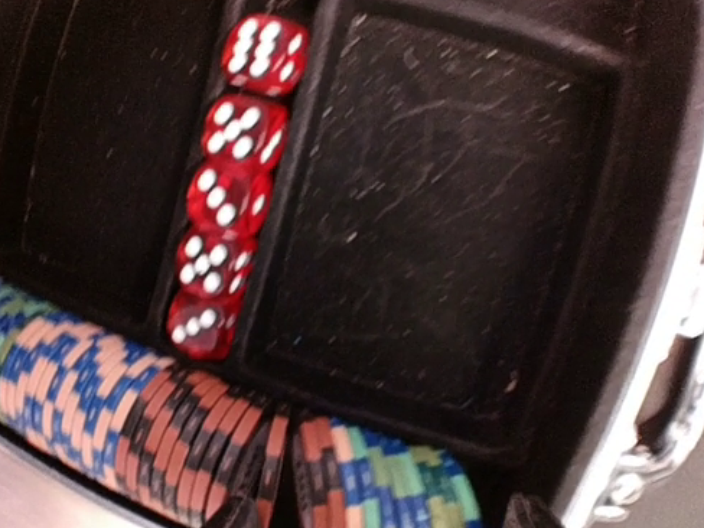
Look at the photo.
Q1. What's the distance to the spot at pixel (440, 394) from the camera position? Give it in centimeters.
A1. Approximately 12.5cm

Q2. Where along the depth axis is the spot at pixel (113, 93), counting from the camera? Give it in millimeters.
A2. Approximately 132mm

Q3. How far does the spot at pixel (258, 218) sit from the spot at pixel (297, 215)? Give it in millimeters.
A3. Approximately 10mm

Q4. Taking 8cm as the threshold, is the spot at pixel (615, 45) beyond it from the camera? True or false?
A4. True

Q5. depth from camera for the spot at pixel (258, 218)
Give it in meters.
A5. Approximately 0.121m

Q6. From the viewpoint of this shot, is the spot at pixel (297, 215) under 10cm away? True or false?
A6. False

